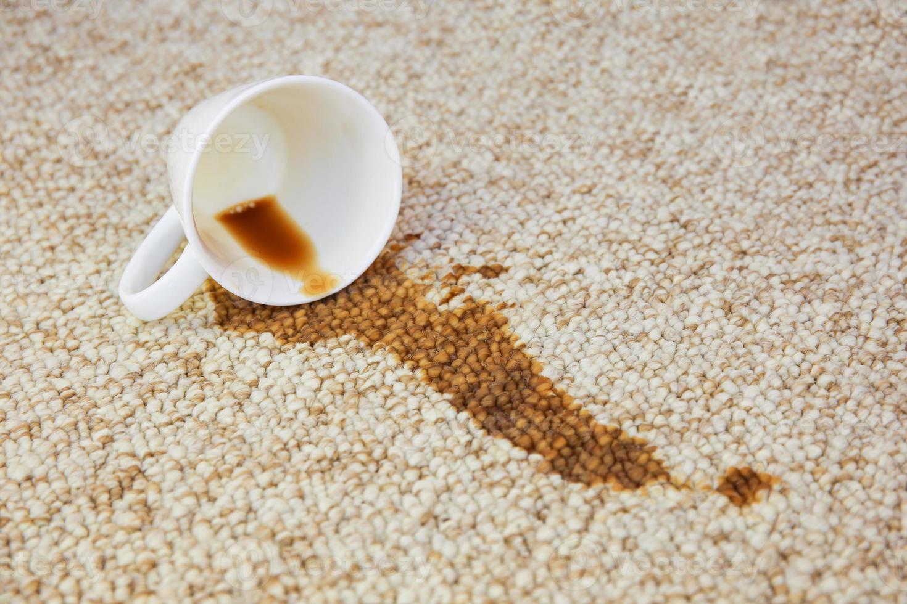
Operator: I want to know how far the mug rim seen at (210, 132) is from the camera. [cm] No need to be exact. Don't use digits.
Robot: Forty-three centimetres
Operator: I want to know how far the white ceramic mug seen at (283, 165) is from the camera. [cm] No need to be exact. Don't use digits.
Robot: Forty-nine centimetres
Operator: I want to know how far the surface at (10, 38) is from the camera. [cm] No need to be exact. Don't use digits.
Robot: Sixty-one centimetres
Operator: I want to know how far the mug handle seen at (150, 266) is from the camera. [cm] No need to be exact. Don't use digits.
Robot: Forty-seven centimetres
Operator: I want to know how far the surface at (258, 433) is from the camera. [cm] No need to be exact. Don't use digits.
Robot: Forty-three centimetres
Operator: I want to know how far the surface at (293, 1) is from the camera. [cm] No need to be exact. Don't use digits.
Robot: Sixty-three centimetres
Operator: Could you tell me how far apart the mug handle seen at (150, 266) and the mug rim seen at (210, 132) really are? [cm] No need to be exact. Don't use digits.
Robot: Seven centimetres
Operator: What's the depth of the surface at (453, 367) in this frame? [cm] No need to be exact. Don't use digits.
Robot: Forty-five centimetres
